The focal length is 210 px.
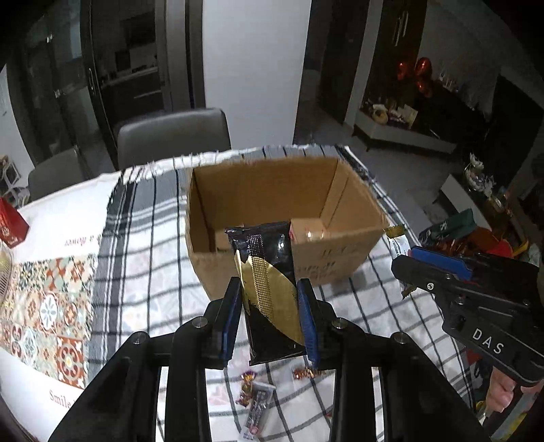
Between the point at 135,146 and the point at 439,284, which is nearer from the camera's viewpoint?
the point at 439,284

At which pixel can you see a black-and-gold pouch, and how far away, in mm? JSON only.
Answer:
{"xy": [268, 282], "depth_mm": 116}

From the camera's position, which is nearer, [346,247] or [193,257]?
[193,257]

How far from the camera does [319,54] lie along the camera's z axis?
2325 mm

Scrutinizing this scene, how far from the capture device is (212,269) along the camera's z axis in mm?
205

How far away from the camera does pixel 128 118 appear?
2.342 metres

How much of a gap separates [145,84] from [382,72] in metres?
3.095

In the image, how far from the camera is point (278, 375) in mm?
247

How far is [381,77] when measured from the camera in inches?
64.41

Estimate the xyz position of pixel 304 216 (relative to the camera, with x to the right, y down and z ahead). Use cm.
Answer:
(6.9, -2.9, 40.5)

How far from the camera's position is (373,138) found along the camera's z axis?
2105 millimetres

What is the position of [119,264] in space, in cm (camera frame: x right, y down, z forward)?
(-29.2, 6.5, 32.9)

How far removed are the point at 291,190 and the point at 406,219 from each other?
158.3 cm

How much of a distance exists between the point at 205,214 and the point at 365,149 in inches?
91.89

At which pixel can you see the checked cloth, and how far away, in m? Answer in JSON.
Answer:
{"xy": [153, 238], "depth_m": 0.373}

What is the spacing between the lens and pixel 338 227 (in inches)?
14.07

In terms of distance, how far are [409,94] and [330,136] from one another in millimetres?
1255

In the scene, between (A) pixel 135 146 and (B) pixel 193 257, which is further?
(A) pixel 135 146

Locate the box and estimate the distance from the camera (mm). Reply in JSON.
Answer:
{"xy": [340, 258], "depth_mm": 254}

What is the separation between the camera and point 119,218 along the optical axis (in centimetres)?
39.7
